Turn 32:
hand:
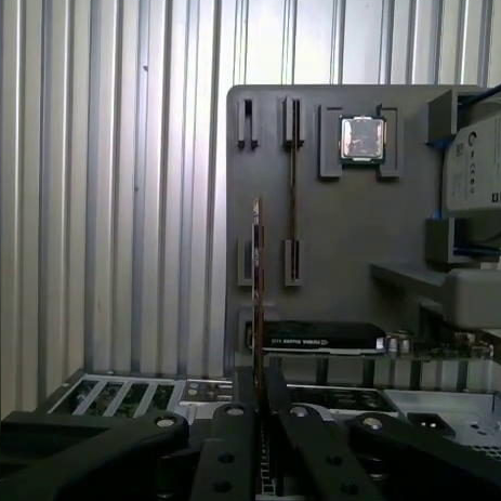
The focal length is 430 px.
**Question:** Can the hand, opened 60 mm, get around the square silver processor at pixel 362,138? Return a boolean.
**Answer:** true

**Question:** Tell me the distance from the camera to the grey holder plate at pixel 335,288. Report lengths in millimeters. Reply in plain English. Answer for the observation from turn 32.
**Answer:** Roughly 345 mm from the viewpoint.

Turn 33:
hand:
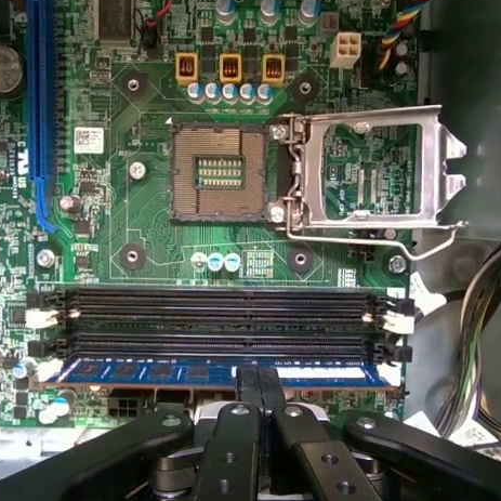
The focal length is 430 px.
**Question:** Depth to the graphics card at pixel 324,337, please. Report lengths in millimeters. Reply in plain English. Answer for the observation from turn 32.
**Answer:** About 277 mm from the camera.

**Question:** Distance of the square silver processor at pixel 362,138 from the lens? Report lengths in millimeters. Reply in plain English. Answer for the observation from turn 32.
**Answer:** Depth: 326 mm.

